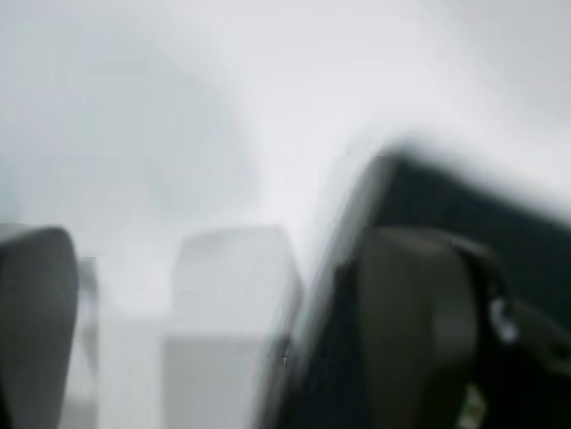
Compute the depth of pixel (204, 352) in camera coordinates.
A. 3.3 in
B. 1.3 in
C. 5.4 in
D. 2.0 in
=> C
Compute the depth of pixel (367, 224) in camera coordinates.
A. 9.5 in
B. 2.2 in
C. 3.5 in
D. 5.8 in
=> D
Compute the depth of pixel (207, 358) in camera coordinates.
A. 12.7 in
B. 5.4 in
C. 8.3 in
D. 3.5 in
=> B
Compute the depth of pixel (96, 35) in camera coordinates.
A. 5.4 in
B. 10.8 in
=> A
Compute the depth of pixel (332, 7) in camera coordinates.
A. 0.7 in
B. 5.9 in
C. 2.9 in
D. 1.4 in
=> B
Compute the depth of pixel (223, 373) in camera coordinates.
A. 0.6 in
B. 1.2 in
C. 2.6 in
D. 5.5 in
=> D
